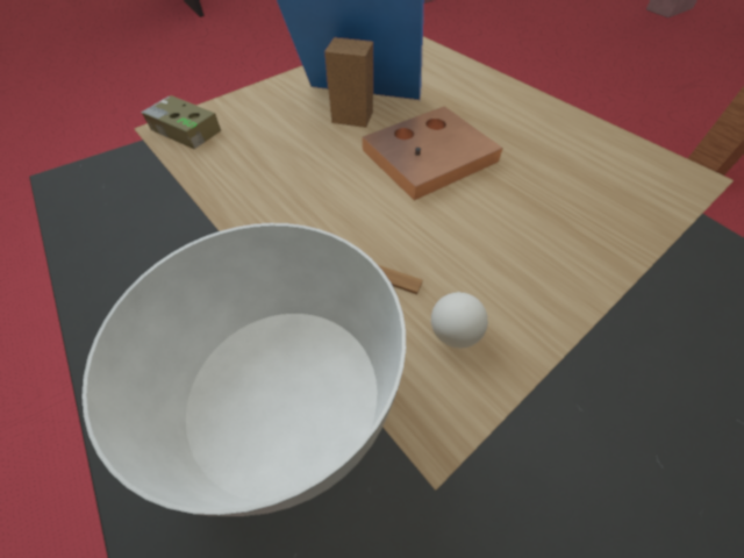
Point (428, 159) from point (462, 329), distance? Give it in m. 0.203
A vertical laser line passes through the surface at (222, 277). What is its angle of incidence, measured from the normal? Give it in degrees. 83
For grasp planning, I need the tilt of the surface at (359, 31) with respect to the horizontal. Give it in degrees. 63
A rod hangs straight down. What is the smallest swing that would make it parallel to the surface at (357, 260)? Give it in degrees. 3
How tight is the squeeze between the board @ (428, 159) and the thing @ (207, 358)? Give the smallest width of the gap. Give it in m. 0.151
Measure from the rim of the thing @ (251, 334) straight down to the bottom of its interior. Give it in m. 0.084
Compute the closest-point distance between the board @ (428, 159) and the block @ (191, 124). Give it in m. 0.170
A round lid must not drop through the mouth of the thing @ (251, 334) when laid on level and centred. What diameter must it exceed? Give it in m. 0.150
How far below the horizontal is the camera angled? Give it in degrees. 54
